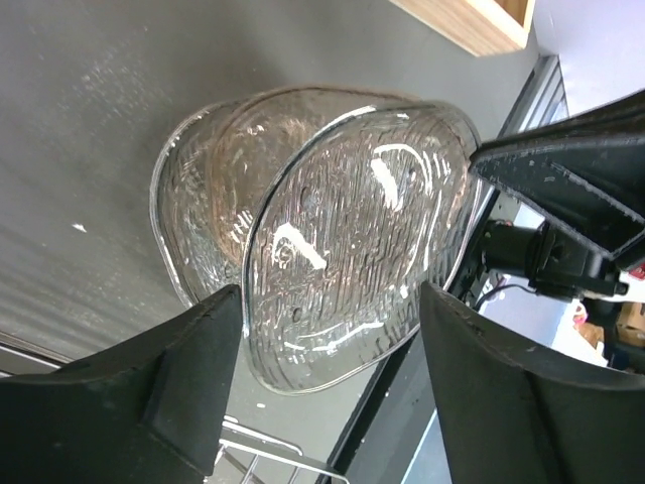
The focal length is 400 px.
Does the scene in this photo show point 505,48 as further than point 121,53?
Yes

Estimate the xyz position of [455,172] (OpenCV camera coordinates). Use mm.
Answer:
(64, -35, 196)

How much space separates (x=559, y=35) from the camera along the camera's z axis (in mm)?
559

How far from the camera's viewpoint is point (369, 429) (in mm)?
417

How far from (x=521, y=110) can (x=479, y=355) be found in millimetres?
545

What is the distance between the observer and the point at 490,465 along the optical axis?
8.0cm

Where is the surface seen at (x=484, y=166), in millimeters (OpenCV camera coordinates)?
(78, -38, 196)

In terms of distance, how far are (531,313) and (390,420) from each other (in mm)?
410

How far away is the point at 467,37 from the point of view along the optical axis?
373mm

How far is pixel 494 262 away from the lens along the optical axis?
19.10 inches

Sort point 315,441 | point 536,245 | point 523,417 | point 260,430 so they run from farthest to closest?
point 536,245 → point 315,441 → point 260,430 → point 523,417

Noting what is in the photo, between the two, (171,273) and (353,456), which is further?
(353,456)

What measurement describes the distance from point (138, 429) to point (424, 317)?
95 mm

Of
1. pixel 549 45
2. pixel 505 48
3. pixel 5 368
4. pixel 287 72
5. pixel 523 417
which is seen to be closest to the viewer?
pixel 523 417

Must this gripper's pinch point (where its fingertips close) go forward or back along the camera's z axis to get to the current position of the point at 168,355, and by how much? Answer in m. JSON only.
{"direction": "back", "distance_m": 0.067}

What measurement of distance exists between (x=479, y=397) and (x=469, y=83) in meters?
0.416

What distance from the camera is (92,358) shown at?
0.269 ft

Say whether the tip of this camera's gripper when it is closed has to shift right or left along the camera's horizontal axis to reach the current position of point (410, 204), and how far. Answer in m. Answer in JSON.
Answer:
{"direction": "right", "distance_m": 0.039}

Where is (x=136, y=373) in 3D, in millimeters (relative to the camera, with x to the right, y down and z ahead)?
(-34, 23, 69)

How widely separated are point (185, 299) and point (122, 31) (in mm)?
147

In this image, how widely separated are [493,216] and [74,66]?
1.524 feet

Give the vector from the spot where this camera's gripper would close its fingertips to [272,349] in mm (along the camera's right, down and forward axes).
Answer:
(-24, 26, 16)

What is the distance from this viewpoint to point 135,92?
0.203 metres

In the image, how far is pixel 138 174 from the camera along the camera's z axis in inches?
8.34

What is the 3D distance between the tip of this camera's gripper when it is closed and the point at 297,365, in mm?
48

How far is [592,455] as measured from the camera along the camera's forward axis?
0.175ft

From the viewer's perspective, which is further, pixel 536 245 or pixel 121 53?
pixel 536 245
